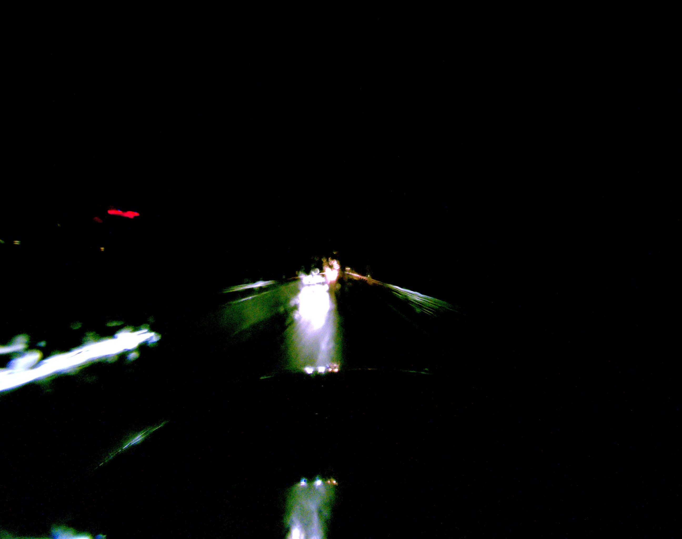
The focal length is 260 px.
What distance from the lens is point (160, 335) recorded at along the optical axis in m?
3.63

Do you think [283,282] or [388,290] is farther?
[283,282]

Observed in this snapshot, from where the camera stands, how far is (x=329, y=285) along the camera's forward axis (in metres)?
26.4

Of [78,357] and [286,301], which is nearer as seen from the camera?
[78,357]

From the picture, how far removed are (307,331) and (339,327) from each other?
855 mm

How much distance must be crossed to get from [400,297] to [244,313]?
7696 millimetres

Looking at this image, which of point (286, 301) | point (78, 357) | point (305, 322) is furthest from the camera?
point (286, 301)

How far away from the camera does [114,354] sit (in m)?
3.35

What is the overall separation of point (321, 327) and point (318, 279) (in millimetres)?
19841

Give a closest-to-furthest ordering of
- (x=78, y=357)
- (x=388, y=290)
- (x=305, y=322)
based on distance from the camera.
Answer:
(x=78, y=357)
(x=305, y=322)
(x=388, y=290)

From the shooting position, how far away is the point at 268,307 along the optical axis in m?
10.7

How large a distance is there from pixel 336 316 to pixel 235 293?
340cm

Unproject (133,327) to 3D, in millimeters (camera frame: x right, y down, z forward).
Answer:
(-2979, 819, 3588)

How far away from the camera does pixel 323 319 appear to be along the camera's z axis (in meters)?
7.99

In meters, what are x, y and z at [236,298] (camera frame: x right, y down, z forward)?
(-2.67, 0.72, 6.23)

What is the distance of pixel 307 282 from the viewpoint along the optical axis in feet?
87.1

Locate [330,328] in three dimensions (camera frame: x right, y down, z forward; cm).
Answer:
(-41, 159, 680)

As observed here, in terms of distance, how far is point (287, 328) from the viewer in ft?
22.2

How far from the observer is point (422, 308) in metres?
8.67

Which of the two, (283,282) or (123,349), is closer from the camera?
(123,349)

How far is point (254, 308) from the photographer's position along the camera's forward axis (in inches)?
278

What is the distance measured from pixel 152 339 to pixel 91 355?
690mm

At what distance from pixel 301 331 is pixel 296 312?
2.93 metres
